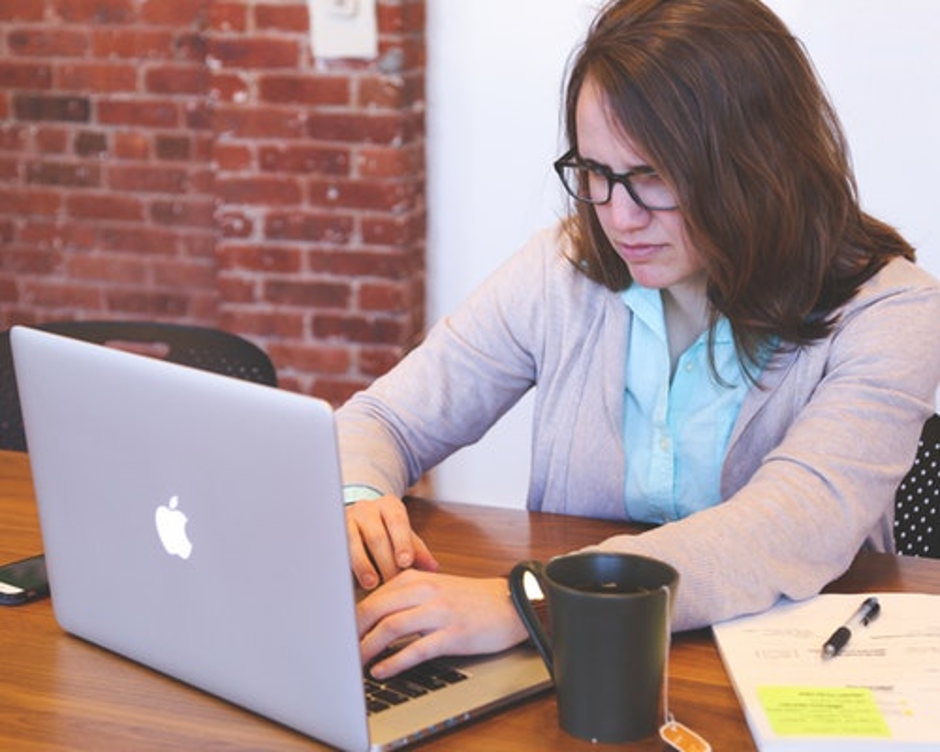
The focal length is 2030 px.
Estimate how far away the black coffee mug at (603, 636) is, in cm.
156.7
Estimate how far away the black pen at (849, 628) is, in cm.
175.0
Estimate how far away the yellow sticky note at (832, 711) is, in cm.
159.1
